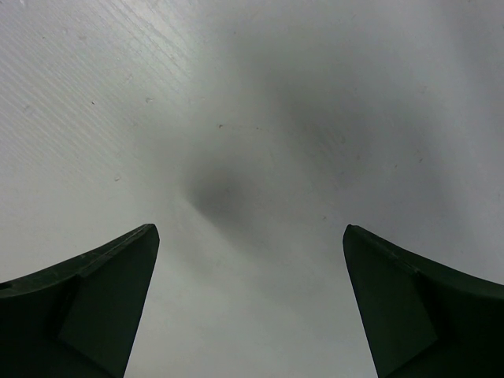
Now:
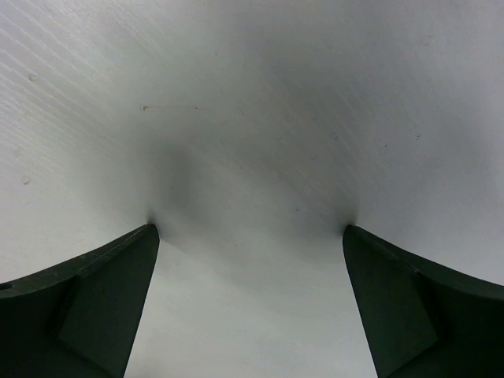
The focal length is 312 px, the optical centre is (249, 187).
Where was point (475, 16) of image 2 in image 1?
[454, 76]
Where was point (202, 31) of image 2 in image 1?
[270, 75]
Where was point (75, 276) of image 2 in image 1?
on the gripper
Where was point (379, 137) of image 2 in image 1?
[390, 159]
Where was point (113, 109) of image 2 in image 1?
[197, 125]
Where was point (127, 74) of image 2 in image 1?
[213, 101]
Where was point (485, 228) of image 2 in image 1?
[482, 246]
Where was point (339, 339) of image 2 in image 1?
[354, 361]
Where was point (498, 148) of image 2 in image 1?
[483, 173]
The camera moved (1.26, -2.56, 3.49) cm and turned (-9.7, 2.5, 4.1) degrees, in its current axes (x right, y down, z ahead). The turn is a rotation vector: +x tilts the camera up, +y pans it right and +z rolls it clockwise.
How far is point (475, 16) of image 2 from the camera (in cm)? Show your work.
Same point in image 1: (454, 76)
Lens distortion: small
Without the rotation = (454, 76) rotated by (9.7, -2.5, -4.1) degrees = (440, 1)
Disparity in x = 440 - 475 = -35 px
Pixels from centre = 440 - 249 = 191 px
Depth = (focal length · move right - pixels from centre · move ahead) / disparity = (312 · 1.26 - 191 · 3.49) / (-35) = (393.12 - 666.59) / (-35) = -273.47 / (-35) = 7.8 cm
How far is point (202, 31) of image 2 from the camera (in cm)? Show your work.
Same point in image 1: (270, 75)
Lens distortion: small
Without the rotation = (270, 75) rotated by (9.7, -2.5, -4.1) degrees = (247, 10)
Disparity in x = 247 - 202 = 45 px
Pixels from centre = 247 - 249 = -2 px
Depth = (focal length · move right - pixels from centre · move ahead) / disparity = (312 · 1.26 - (-2) · 3.49) / 45 = (393.12 - (-6.98)) / 45 = 400.1 / 45 = 8.9 cm
